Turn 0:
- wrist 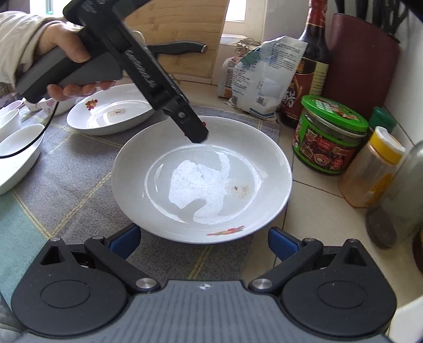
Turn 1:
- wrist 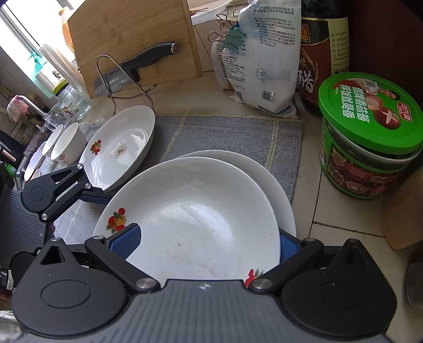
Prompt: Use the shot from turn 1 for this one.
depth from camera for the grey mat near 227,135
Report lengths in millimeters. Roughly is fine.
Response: That's 246 mm.

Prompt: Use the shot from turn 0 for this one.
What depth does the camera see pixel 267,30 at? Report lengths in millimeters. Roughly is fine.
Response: The depth is 300 mm.

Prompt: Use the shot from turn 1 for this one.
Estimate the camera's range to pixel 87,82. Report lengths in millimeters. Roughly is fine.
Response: That's 392 mm.

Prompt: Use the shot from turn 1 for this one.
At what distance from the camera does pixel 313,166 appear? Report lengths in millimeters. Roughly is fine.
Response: It's roughly 182 mm from the lens.

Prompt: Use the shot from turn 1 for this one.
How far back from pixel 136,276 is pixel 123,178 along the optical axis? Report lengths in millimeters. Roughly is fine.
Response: Approximately 191 mm.

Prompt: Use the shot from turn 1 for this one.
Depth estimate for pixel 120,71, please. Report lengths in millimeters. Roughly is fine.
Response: 298 mm.

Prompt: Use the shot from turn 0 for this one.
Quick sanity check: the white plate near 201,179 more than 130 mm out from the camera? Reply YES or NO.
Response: YES

